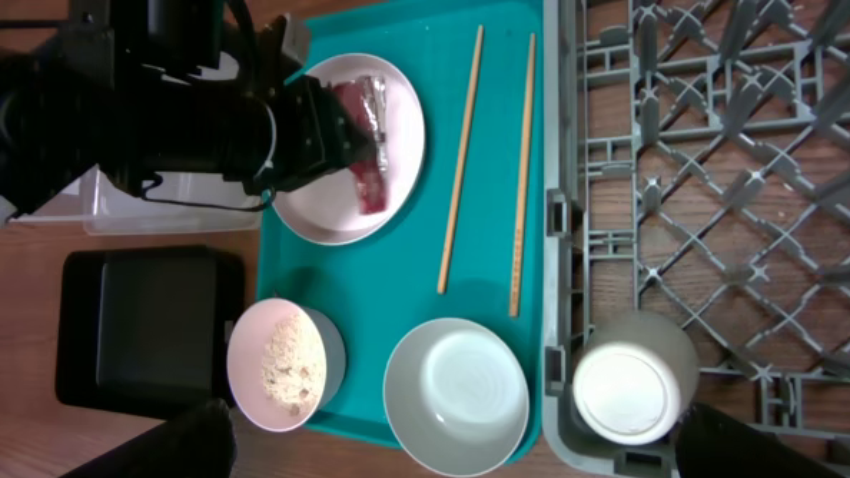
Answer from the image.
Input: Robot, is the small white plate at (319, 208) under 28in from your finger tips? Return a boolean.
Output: true
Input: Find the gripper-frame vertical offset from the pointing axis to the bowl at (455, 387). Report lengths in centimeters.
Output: down by 19.5cm
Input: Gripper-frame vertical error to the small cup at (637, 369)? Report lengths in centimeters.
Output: down by 8.3cm
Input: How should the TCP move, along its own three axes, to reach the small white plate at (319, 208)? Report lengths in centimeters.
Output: left by 13.8cm, down by 8.0cm and forward by 37.3cm
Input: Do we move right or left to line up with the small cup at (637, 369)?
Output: right
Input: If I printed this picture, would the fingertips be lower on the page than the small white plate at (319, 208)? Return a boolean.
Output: true
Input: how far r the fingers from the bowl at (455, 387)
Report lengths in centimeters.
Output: 31.0cm
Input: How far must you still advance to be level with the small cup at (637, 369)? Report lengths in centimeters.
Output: 12.3cm
